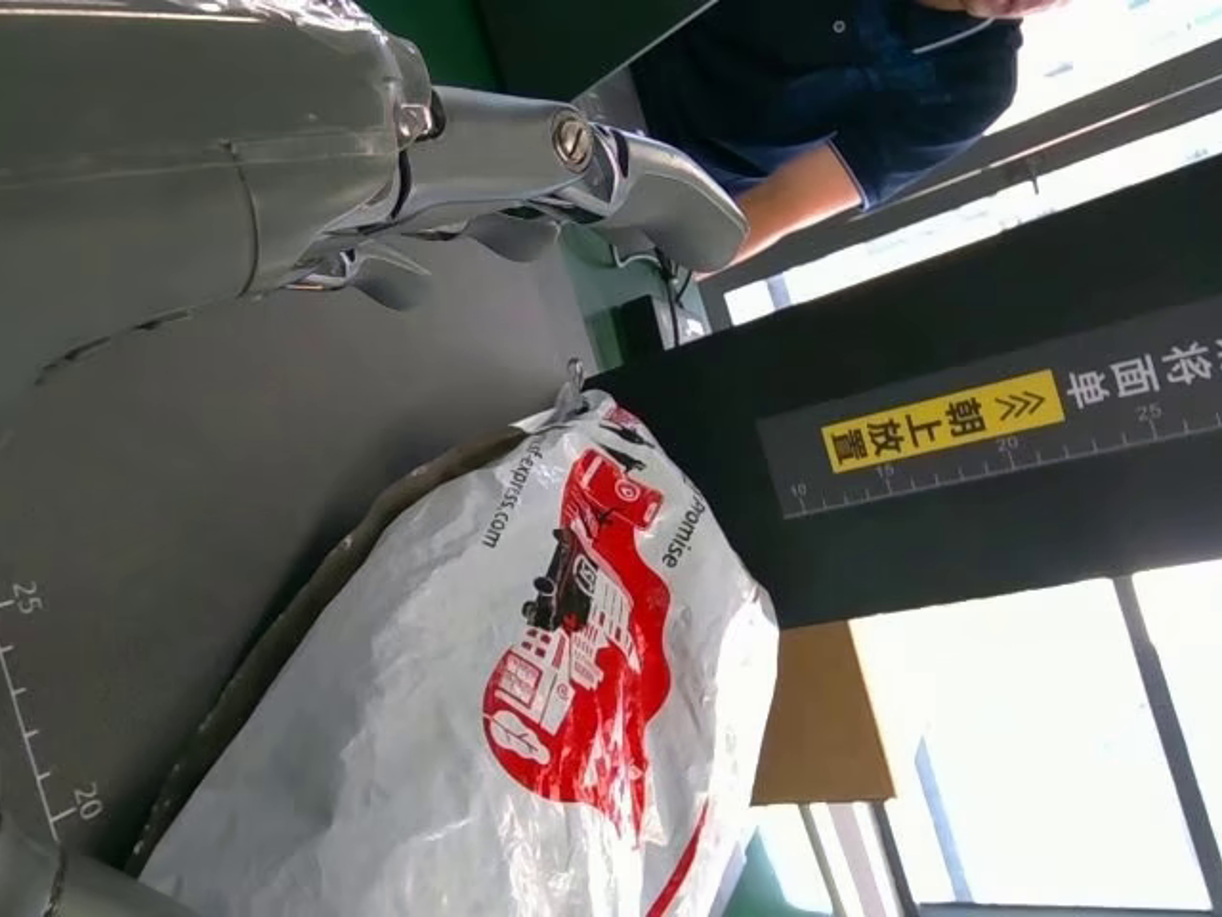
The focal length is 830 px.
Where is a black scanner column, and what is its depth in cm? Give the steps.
Pixel: (1012, 440)
Opposite edges: (961, 250), (1076, 578)
Size in the image = √((1076 − 961)² + (578 − 250)²) = 348 px
Physical size ≈ 13.8 cm
Distance = focal length × physical size / size in the image = 830 × 13.8 / 348 = 32.9 cm
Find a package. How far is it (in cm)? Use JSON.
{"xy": [535, 709], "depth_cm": 21.1}
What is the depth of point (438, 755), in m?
0.187
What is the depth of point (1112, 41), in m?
2.323
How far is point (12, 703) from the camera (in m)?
0.178
